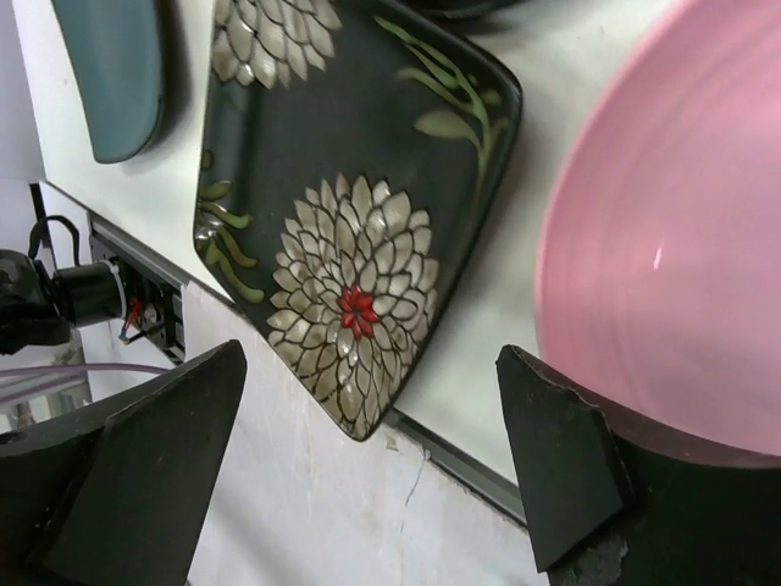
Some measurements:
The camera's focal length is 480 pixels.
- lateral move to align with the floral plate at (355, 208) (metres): 0.012 to the left
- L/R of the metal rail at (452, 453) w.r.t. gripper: right
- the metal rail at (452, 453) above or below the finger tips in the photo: below
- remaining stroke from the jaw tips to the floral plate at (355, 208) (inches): 4.0
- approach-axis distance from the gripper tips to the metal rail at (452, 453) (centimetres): 1.1
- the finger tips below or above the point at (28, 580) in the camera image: above
